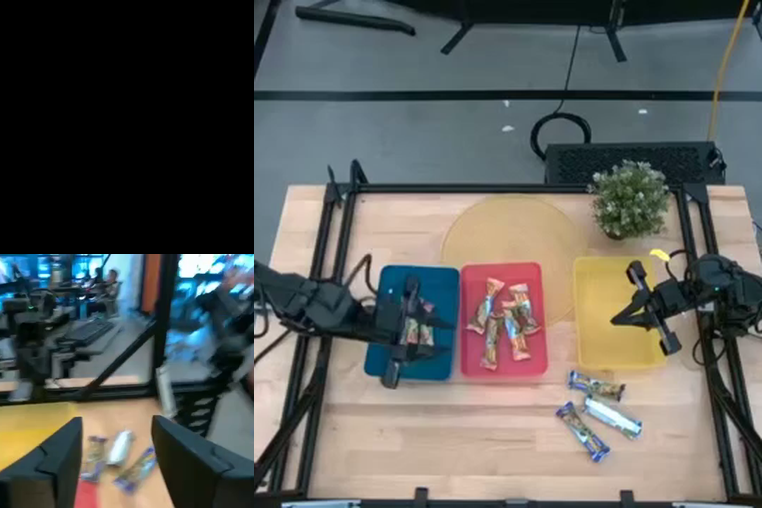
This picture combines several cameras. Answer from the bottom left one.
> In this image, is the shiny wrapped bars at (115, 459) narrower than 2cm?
Nope.
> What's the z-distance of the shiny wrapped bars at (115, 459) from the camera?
Approx. 0.470m.
